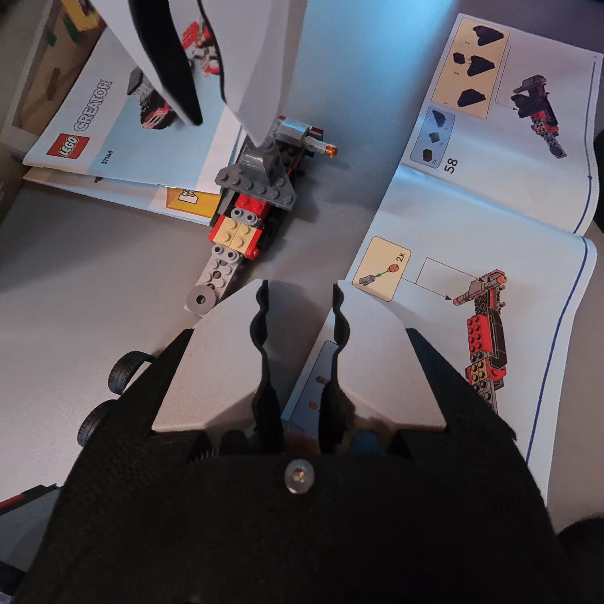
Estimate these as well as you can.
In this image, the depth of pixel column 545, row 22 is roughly 22.6 cm.
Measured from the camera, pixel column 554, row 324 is 14.6 cm away.
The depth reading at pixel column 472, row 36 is 21.8 cm.
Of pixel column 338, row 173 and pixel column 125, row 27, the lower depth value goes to pixel column 125, row 27.
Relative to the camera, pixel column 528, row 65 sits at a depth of 20.9 cm.
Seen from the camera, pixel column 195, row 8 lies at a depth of 21.2 cm.
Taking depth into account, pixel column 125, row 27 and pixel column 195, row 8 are 21.1 cm apart.
